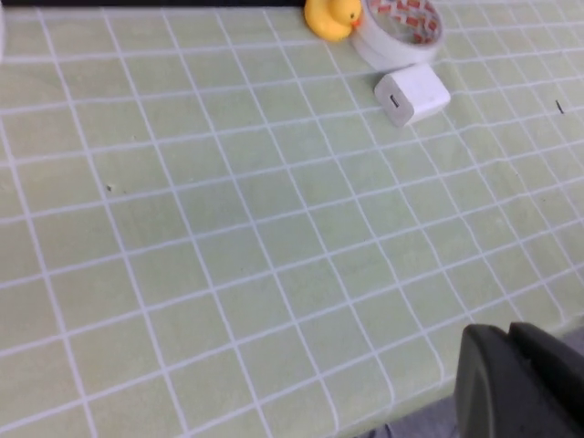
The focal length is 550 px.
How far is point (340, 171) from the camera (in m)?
0.461
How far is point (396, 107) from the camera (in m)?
0.500
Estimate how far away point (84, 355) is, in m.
0.327
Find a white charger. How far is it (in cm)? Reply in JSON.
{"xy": [412, 93], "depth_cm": 49.4}
